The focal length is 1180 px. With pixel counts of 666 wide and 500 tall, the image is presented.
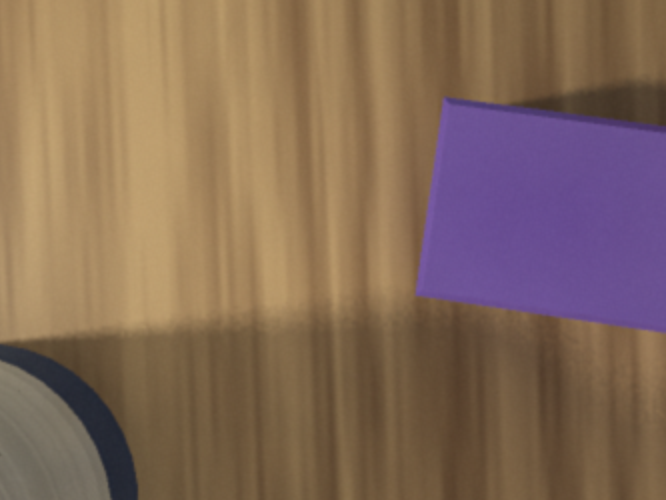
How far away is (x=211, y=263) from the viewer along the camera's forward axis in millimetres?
231

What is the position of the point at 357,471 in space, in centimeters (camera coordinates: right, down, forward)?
(0.5, 4.3, 22.8)

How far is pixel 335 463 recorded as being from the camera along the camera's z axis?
8.99 inches

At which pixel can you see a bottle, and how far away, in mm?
(1,475), 185 mm

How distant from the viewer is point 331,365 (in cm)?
22.8

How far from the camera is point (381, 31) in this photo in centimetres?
22.4

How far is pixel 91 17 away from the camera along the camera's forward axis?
234 mm

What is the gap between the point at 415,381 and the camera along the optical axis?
0.225m

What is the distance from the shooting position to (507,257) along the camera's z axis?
0.621ft

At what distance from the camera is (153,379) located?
0.234 metres
